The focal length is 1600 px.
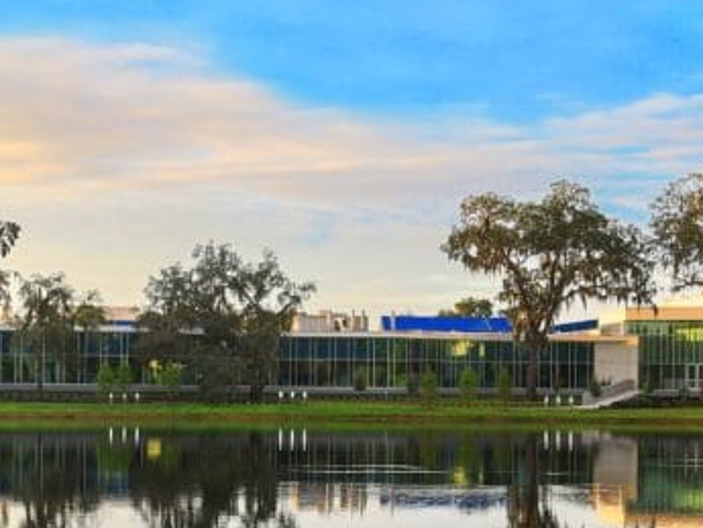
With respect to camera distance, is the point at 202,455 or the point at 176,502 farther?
the point at 202,455

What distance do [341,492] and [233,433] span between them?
28.5 m

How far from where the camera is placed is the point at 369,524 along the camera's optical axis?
29.1 m

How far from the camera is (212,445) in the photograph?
53550mm

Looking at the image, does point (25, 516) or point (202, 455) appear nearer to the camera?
point (25, 516)

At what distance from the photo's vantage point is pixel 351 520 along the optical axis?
29916mm

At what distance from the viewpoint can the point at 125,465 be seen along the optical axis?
42912mm

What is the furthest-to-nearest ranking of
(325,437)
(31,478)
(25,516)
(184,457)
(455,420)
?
(455,420), (325,437), (184,457), (31,478), (25,516)

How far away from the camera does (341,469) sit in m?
42.4

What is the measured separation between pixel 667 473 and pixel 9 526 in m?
19.3

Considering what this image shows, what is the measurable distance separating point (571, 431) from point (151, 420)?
2042 centimetres

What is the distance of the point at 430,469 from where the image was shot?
42.0 meters

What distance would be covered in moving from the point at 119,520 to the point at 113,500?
3.81 meters

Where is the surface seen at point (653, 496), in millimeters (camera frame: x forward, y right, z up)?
(34694, 6591, -5080)

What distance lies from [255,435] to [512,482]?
25.2 m

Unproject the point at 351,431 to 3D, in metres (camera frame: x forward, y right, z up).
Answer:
(66.18, 0.00, -6.92)

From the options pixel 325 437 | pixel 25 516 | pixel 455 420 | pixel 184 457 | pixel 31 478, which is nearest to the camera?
pixel 25 516

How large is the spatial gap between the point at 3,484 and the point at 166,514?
26.5ft

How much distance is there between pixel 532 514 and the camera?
1202 inches

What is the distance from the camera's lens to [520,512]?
3089cm

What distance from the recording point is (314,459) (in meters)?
46.6

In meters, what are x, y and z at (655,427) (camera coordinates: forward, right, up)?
(71.93, 13.76, -7.39)
